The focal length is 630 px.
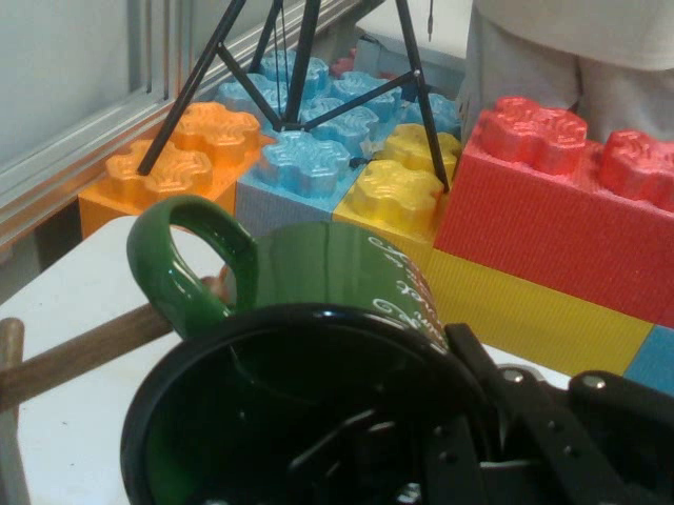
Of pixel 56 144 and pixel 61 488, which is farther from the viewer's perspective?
pixel 56 144

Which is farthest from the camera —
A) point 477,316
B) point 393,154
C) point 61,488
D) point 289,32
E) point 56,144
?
point 289,32

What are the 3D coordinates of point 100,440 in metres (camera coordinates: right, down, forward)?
(-0.169, 0.135, 0.458)

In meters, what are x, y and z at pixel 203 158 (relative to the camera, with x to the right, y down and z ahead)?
(-0.190, -0.133, 0.905)

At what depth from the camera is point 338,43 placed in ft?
5.612

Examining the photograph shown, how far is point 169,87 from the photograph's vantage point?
1013 mm

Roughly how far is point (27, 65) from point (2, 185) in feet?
0.534

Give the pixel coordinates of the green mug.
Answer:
(337, 276)

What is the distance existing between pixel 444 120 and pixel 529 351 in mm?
445

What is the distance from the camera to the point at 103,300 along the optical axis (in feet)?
1.855

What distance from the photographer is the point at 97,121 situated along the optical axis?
91.1cm

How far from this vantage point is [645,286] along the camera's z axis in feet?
2.679

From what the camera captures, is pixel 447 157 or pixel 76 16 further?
pixel 447 157

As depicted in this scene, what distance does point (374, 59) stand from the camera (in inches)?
53.85

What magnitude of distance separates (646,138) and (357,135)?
0.433 meters

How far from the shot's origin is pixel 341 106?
0.998 meters

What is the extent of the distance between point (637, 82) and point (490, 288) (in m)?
0.368

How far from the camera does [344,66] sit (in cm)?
144.4
